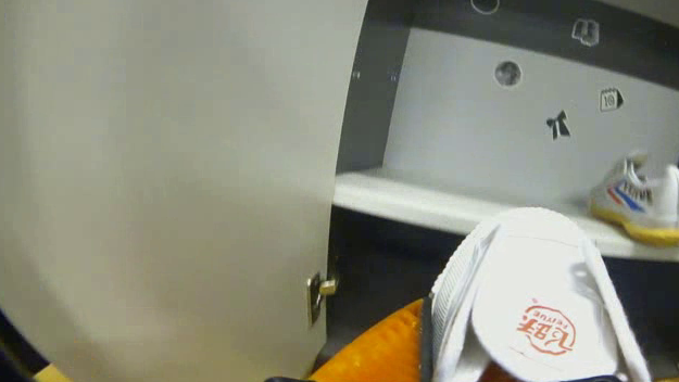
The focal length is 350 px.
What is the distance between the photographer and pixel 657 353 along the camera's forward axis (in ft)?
0.80

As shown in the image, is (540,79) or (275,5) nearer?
(275,5)

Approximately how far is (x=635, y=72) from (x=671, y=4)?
0.13 metres

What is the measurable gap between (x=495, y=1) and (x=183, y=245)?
1.427 feet

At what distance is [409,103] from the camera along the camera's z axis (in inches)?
17.35

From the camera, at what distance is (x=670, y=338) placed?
241 mm

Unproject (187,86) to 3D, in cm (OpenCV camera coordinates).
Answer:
(-6.0, -4.0, 11.6)

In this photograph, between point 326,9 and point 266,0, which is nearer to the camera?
point 266,0

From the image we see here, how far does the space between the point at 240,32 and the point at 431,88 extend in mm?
342

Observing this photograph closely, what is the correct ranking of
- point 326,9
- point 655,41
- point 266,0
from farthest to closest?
point 655,41 > point 326,9 > point 266,0

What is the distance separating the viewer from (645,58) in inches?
11.29

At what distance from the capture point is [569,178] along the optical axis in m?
0.40

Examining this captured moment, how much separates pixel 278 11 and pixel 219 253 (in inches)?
5.25

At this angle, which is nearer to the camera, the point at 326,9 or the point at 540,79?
the point at 326,9

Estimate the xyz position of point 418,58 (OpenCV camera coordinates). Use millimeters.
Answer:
(95, -193, 407)

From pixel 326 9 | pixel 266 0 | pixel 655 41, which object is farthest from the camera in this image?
pixel 655 41

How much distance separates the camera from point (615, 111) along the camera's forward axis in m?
0.34

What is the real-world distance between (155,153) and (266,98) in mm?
73

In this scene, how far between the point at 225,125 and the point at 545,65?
1.295 ft

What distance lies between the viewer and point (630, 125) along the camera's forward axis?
33.6 centimetres

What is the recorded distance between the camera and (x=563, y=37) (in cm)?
32.5

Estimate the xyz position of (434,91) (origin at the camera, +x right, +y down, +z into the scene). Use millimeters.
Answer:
(119, -146, 421)

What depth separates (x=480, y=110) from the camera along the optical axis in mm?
410
